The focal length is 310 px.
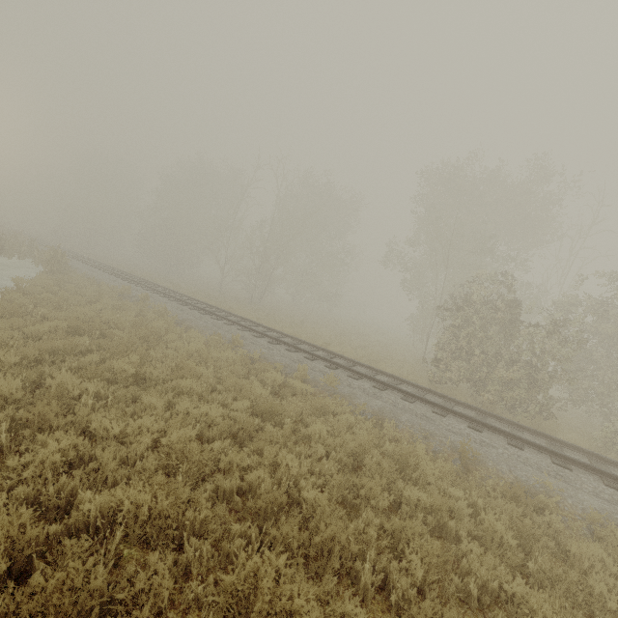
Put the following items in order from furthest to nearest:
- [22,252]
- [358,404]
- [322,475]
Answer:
[22,252]
[358,404]
[322,475]

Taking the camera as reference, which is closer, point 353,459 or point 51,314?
point 353,459

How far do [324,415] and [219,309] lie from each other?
11490mm

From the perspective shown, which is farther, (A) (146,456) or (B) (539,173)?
(B) (539,173)

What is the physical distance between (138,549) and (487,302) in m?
14.5

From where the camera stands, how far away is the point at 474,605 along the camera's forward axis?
393 cm

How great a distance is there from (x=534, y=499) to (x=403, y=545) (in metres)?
3.46

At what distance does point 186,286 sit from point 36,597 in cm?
2944

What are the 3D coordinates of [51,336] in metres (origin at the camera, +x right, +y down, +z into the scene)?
(-7.08, 0.76, 8.50)

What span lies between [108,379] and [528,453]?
10680mm

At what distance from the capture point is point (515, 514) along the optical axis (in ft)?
18.0

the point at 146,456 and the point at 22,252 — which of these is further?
the point at 22,252

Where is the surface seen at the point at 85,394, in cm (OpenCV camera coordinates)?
(-445, 170, 616)

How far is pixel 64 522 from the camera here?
351 cm

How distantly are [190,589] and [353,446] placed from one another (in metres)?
3.69

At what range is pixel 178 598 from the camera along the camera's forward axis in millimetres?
3223

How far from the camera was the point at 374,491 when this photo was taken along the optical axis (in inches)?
201

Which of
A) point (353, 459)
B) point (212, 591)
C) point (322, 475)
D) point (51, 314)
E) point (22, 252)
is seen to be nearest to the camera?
point (212, 591)

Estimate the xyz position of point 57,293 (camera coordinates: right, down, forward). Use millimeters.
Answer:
(-11702, -741, 14375)

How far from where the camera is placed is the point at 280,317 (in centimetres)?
2570

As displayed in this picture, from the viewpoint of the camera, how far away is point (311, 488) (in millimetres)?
4918

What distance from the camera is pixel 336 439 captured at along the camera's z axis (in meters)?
6.69

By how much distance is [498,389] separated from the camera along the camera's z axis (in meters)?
12.3
